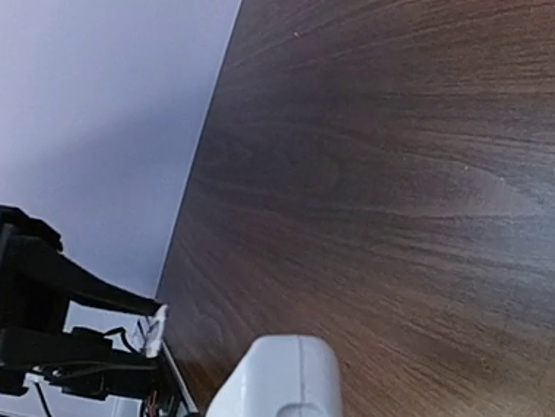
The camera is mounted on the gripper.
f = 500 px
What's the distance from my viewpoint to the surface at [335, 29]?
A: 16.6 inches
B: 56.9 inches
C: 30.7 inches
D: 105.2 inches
A
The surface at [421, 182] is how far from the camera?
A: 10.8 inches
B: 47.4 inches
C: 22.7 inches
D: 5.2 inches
A
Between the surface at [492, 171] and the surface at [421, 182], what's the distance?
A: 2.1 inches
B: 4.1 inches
A
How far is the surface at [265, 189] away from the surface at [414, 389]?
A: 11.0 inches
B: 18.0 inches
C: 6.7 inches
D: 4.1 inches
A
